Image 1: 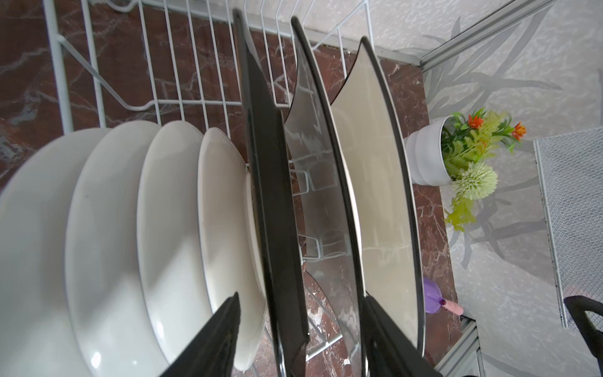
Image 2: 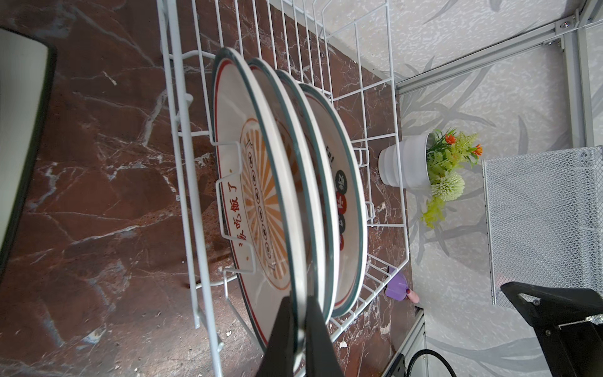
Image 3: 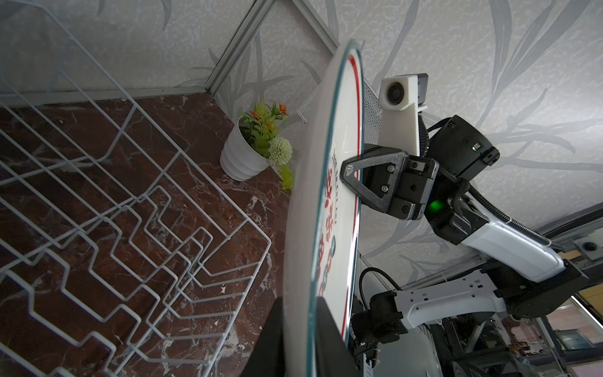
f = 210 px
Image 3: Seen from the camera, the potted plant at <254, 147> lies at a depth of 50.2cm.
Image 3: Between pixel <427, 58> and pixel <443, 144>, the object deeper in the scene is pixel <427, 58>.
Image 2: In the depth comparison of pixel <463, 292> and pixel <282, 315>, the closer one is pixel <282, 315>.
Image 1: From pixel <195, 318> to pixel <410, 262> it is 13.7cm.
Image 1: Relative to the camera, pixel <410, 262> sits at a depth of 14.6cm.
